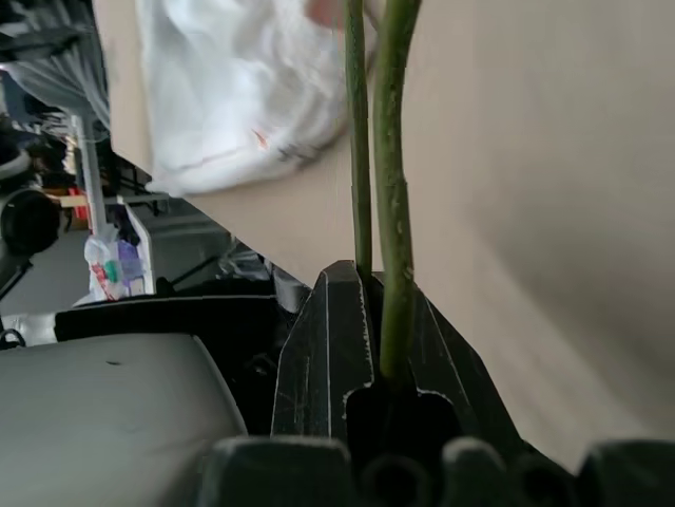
Between the spot at (68, 401) and the spot at (524, 127), what's the distance, in cm? Format: JSON

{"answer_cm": 26.8}

Give the depth of the spot at (68, 401) relative to the camera. Answer in cm. Format: JSON

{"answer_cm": 23.7}

How far is the spot at (285, 254) from where the picture was taken, in cm? Format: JSON

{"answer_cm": 22.9}

Find the depth of the spot at (595, 289). Answer in cm. Format: JSON

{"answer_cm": 10.2}

Say which is more distant from the camera: the spot at (542, 411) or the spot at (191, 198). Format: JSON

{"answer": "spot at (191, 198)"}

What's the z-distance of the spot at (524, 127) from the camera, in cm? Format: JSON

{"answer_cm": 11.1}

Judge whether the spot at (631, 189) lies more than 6cm away from the camera. Format: JSON

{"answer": true}

Can you estimate how far the spot at (595, 289) is from the spot at (285, 254), in cm? Format: JSON

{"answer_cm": 15.7}

